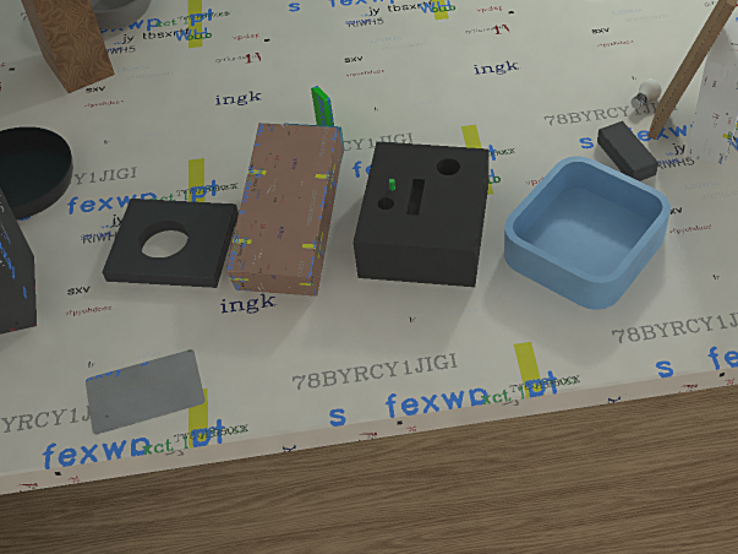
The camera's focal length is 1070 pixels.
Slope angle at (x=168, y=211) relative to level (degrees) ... 0
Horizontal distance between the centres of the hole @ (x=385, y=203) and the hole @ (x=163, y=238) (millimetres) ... 194
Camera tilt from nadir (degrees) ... 39
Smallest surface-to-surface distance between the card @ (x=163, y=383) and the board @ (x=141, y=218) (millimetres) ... 64
